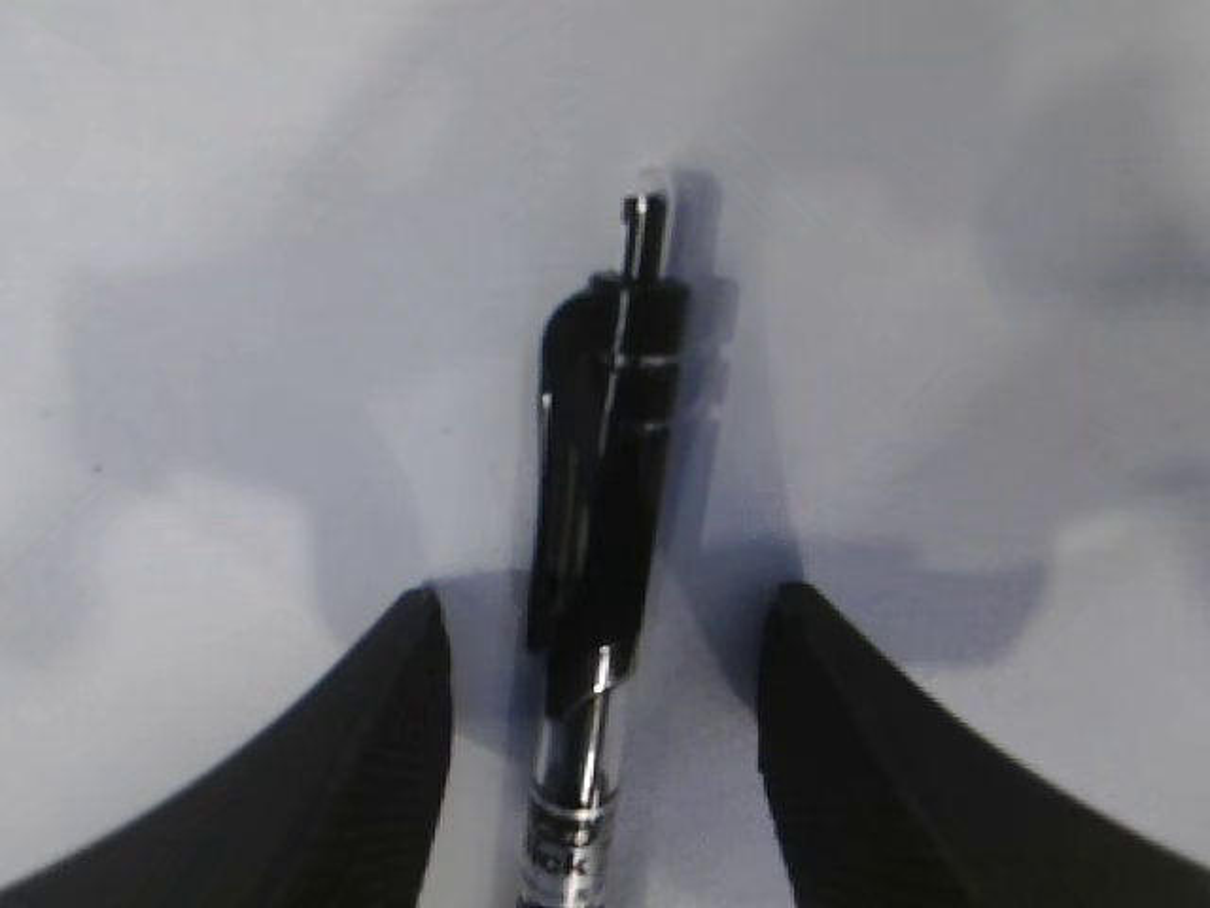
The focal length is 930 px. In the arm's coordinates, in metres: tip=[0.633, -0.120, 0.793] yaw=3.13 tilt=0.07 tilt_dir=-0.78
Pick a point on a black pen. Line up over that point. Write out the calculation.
Black pen: pixel (611, 341)
Going straight down, the gripper lands at: (599, 613)
Gap right in the picture ≈ 0.002 m
Gap up in the picture ≈ 0.039 m
Picture right, in the arm's axes = (cos(yaw), sin(yaw)) = (cos(3.13), sin(3.13)) = (-1.000, 0.012)
Picture up, in the arm's axes = (-sin(yaw), cos(yaw)) = (-0.012, -1.000)
Move = gap right × picture right + gap up × picture up = 0.002 × (-1.000, 0.012) + 0.039 × (-0.012, -1.000) = (-0.002, -0.039) m
New position = tip + move = (0.633, -0.120) + (-0.002, -0.039) = (0.631, -0.159) m
Distance to move = √((-0.002)² + (-0.039)²) = 0.039 m
Lined up already (within 0.02 m)? 0.039 ≥ 0.02, so no
